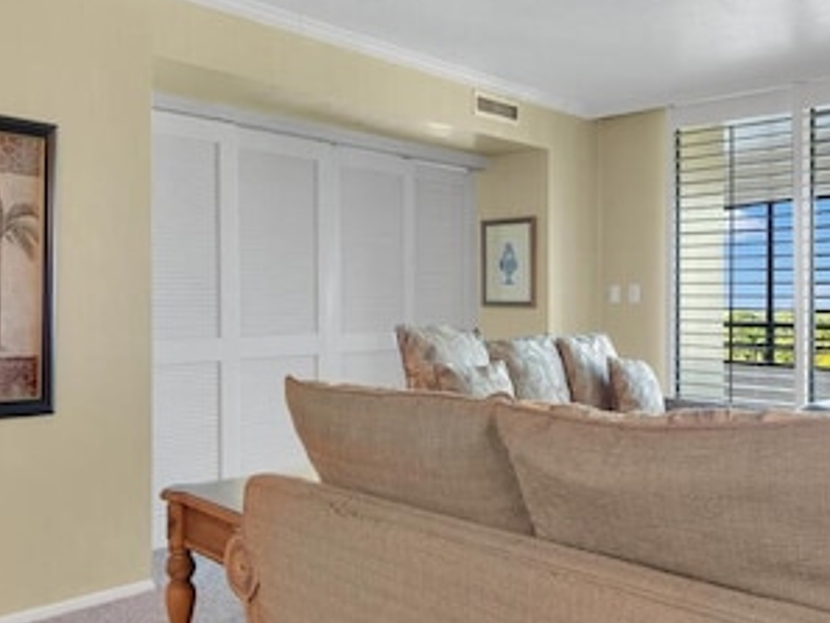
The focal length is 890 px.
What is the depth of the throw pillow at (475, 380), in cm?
392.6
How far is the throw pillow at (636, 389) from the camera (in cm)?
448.8
